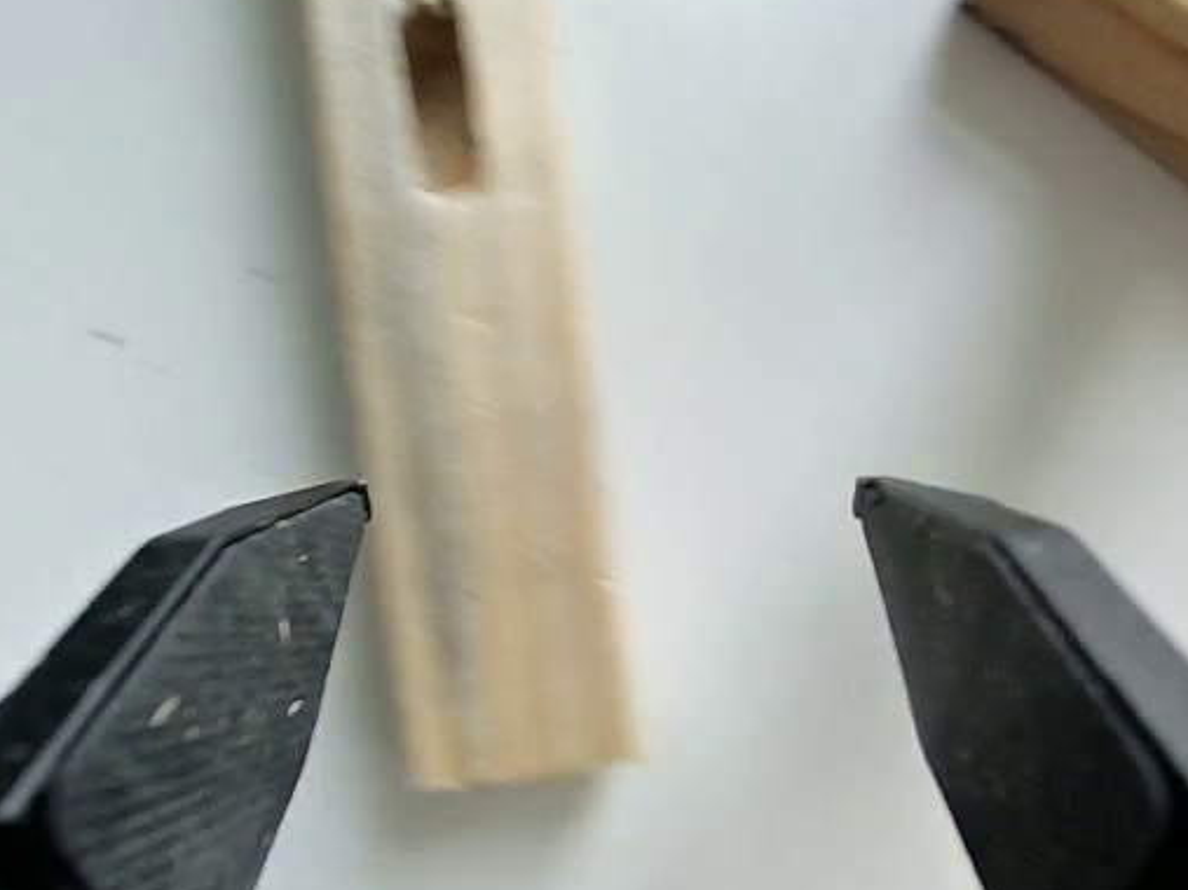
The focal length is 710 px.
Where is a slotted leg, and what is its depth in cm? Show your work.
Pixel: (462, 322)
Edges: (344, 326), (575, 298)
Size in the image = sqrt((575 - 344)**2 + (326 - 298)**2) = 233 px
Real size ~ 3.6 cm
Distance = focal length * real size / size in the image = 710 * 3.6 / 233 = 11.0 cm
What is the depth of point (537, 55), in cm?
11.4
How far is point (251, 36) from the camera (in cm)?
11.5
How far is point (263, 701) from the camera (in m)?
0.072
